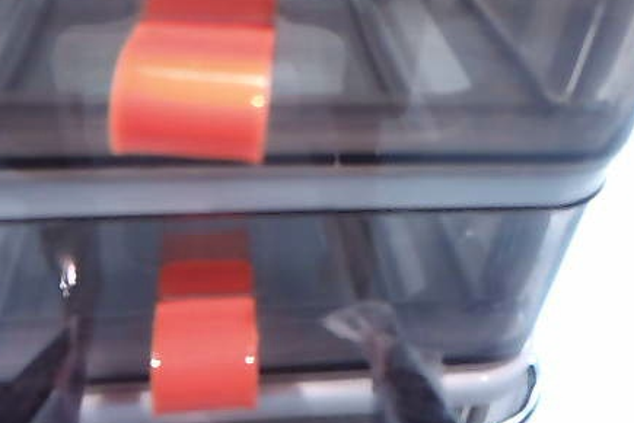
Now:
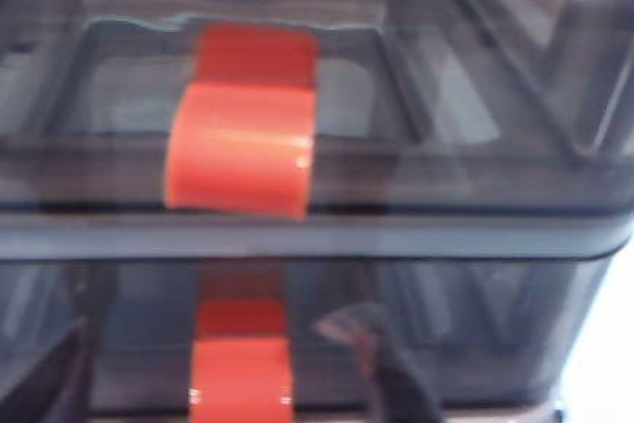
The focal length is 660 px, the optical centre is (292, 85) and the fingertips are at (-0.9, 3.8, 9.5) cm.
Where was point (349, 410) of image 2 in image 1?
[319, 371]
